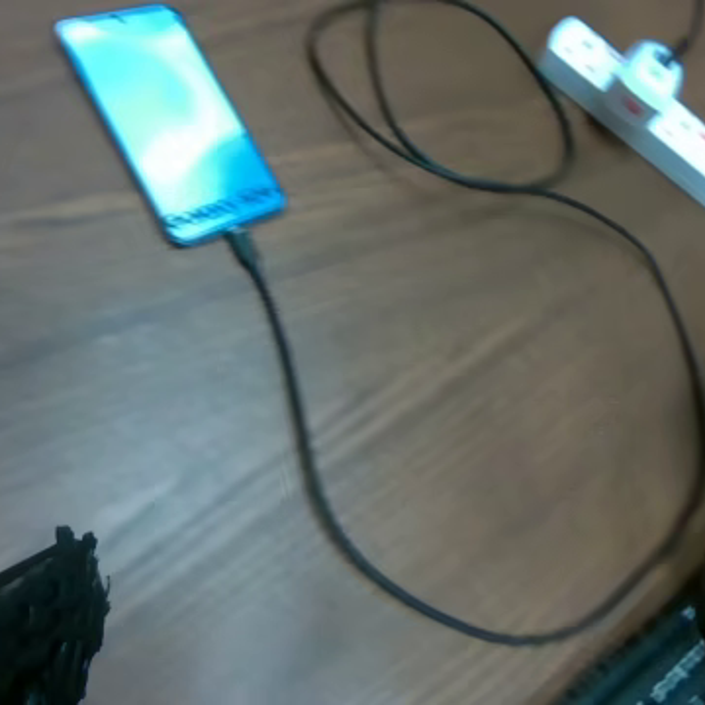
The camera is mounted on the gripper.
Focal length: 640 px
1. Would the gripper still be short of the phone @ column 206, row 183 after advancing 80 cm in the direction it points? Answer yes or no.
No.
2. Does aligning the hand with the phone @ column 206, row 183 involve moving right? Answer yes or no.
No.
